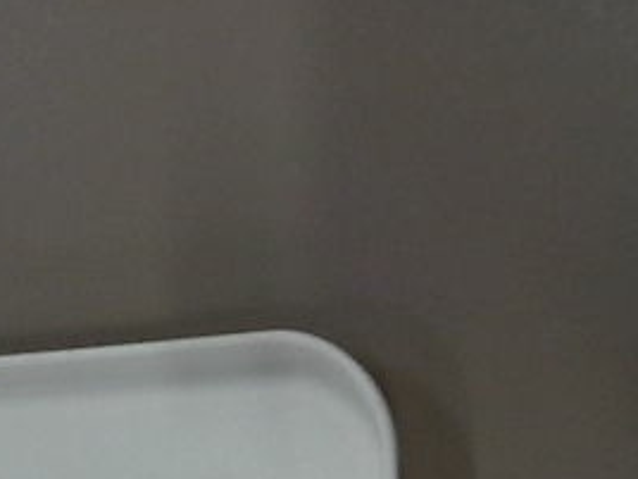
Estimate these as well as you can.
Estimate the distance from the camera to the point at (272,299). Give it in inches. Digits only.
12.5
If I'm looking through this camera, how far away is the point at (186,163)? Give it in inches. Digits only.
13.3
So how far away from us is the point at (382,270) in this picture? Give it in inches. Digits only.
12.0
what depth is the point at (379,294) at
Give it in inches. Digits only.
11.9
How far back from the lens is the point at (393,418)? Give it in inches. Digits only.
11.6
So how far away from us is the point at (474,275) in this picture? Give it in inches. Digits only.
11.5
What distance is the point at (334,8) from the camera at? Give it in inches. Digits only.
12.8
